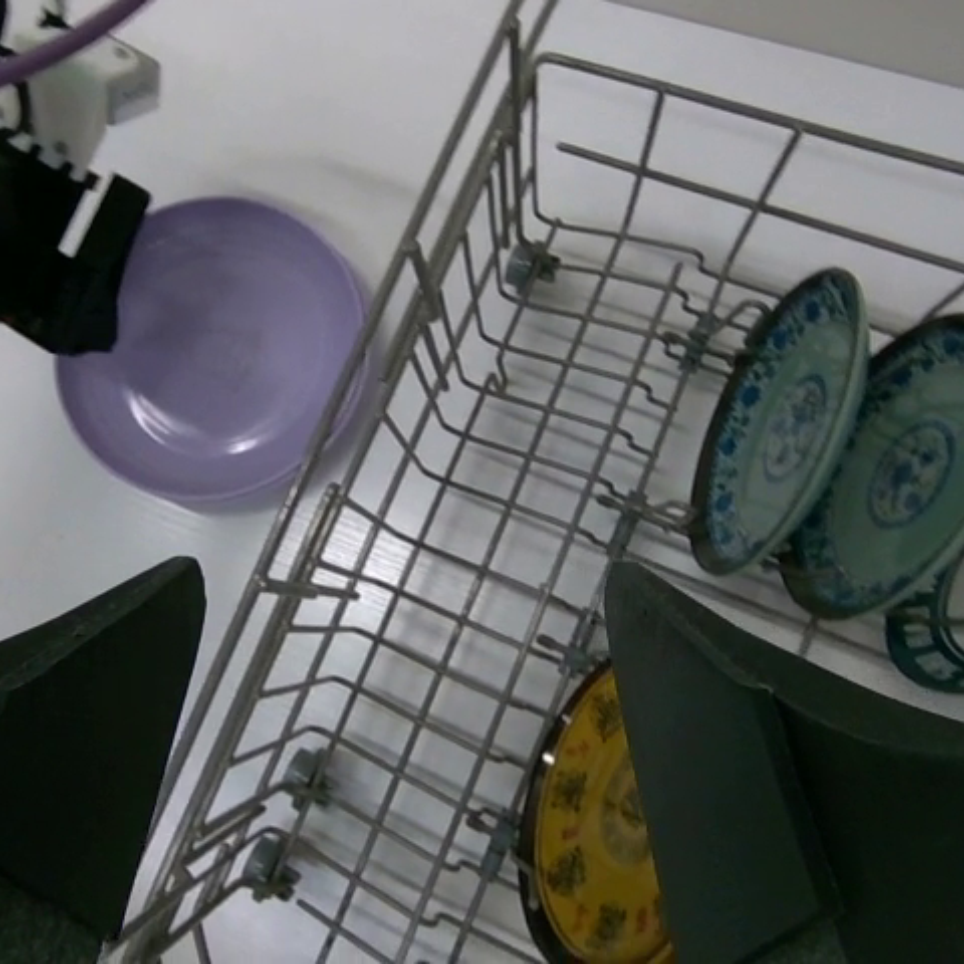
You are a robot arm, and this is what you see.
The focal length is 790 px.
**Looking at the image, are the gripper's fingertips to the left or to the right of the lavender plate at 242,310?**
Right

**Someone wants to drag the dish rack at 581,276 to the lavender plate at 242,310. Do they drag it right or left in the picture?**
Left

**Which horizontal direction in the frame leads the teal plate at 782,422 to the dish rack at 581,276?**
Left

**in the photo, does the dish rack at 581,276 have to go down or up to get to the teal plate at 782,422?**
Down

